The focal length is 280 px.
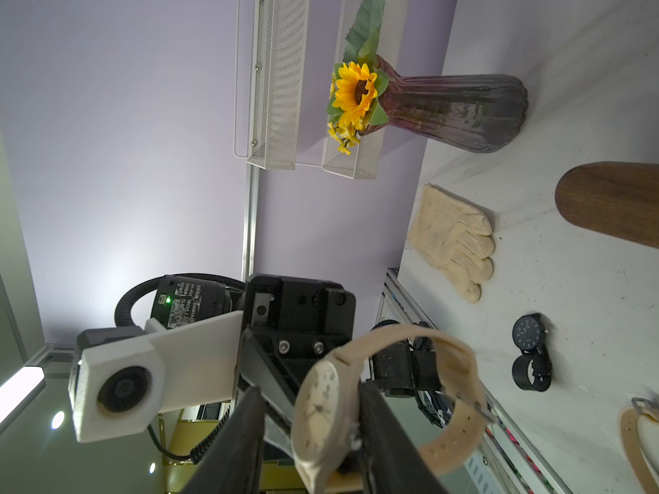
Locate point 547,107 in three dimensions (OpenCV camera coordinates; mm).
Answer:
(274, -165, 369)

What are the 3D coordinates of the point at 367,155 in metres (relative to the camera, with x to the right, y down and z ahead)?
(0.070, -0.163, 0.533)

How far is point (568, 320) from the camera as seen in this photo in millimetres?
332

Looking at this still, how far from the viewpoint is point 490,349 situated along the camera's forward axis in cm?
43.5

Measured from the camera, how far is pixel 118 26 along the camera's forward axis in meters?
0.501

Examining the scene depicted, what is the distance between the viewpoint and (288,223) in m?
0.703

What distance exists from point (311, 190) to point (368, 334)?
0.598 meters

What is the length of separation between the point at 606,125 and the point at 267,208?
58.0 centimetres

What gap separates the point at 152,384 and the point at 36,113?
0.735 m

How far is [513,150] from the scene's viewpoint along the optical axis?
416mm

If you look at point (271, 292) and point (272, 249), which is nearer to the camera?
point (271, 292)

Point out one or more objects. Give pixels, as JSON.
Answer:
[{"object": "watch case", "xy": [319, 420]}]

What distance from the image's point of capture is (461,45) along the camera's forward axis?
54.5 centimetres

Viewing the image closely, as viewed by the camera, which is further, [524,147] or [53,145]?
[53,145]

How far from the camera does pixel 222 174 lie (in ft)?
2.052

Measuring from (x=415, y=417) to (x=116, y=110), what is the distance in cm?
88.2

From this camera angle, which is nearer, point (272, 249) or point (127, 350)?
point (127, 350)

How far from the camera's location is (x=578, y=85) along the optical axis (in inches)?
13.14
